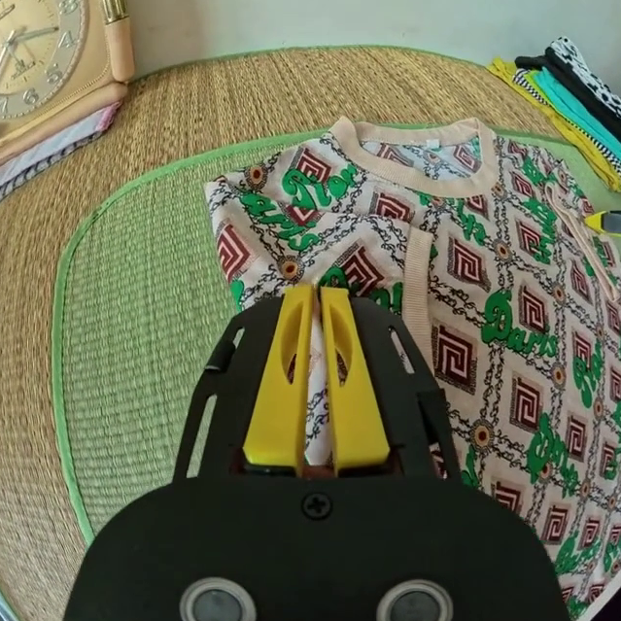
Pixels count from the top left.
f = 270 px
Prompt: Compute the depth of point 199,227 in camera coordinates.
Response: approximately 213 mm

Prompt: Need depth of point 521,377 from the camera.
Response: approximately 184 mm

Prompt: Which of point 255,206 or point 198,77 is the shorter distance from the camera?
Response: point 255,206

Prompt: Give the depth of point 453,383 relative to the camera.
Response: approximately 180 mm

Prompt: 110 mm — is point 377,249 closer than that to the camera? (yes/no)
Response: no

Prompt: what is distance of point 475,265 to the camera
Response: approximately 214 mm

